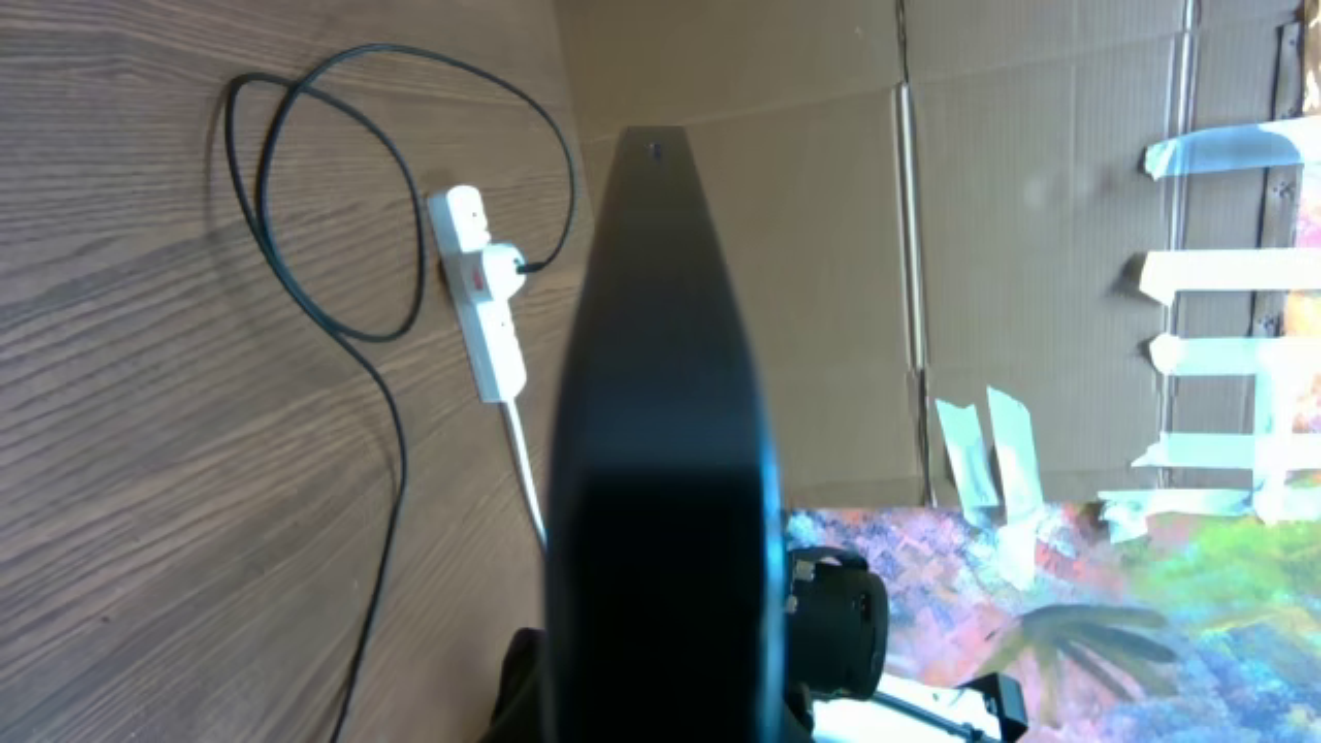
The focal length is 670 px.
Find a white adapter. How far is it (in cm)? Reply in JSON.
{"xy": [484, 277], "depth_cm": 59.7}
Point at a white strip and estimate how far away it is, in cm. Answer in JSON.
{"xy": [1276, 269], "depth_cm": 80.9}
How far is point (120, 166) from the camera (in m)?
0.35
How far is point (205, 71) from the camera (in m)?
0.40
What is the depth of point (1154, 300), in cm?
85.2
